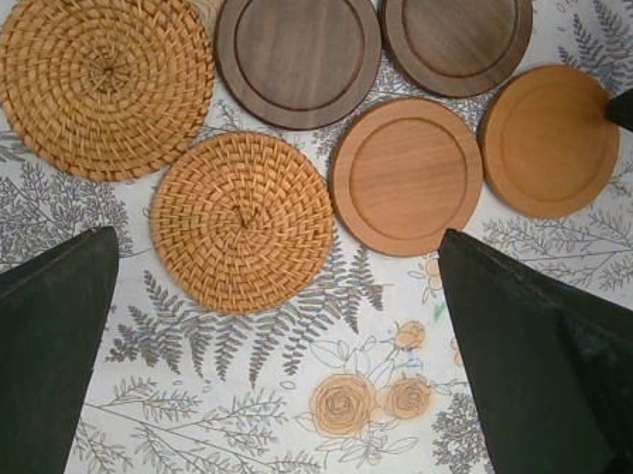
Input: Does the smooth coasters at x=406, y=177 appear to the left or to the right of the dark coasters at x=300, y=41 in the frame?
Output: Right.
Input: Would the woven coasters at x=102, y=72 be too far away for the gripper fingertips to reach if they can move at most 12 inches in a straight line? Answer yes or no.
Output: No.
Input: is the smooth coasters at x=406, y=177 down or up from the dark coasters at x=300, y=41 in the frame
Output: Down.
